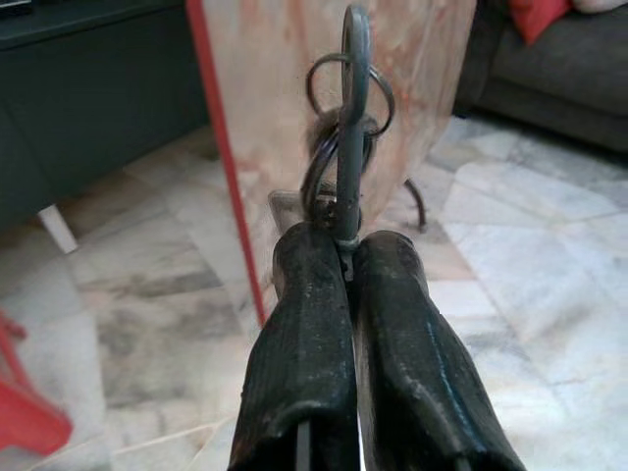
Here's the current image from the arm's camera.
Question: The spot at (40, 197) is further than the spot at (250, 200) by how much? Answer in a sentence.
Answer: The front-to-back separation from the spot at (250, 200) back to the spot at (40, 197) is 41.0 centimetres.

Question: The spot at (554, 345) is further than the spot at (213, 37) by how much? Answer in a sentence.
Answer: The front-to-back separation from the spot at (213, 37) back to the spot at (554, 345) is 58.2 centimetres.

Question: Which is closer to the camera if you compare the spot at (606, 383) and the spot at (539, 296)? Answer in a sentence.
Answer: In this photo, of the spot at (606, 383) and the spot at (539, 296), the one closer to the camera is the spot at (606, 383).

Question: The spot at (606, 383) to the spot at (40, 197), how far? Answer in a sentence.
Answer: As the crow flies, the spot at (606, 383) to the spot at (40, 197) is 130.6 centimetres.

